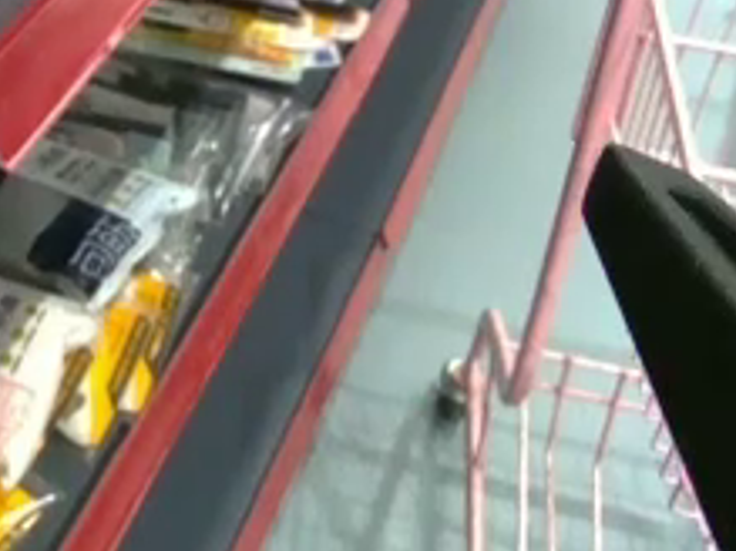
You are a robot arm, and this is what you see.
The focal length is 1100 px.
Prompt: camera to the spot at pixel x=401, y=354 distance pls
No need to be exact.
Response: 5 feet.

Prompt: camera to the spot at pixel x=418, y=65 distance pls
No need to be exact.
Response: 6 feet.

Prompt: camera to the spot at pixel x=549, y=549 distance pls
No need to be exact.
Response: 4 feet.

Prompt: camera to the spot at pixel x=344, y=297 distance pls
No need to be exact.
Response: 4 feet.

Prompt: camera to the spot at pixel x=314, y=68 distance pls
No need to be exact.
Response: 4 feet.

Prompt: camera to the spot at pixel x=230, y=492 distance pls
No need to be exact.
Response: 4 feet.

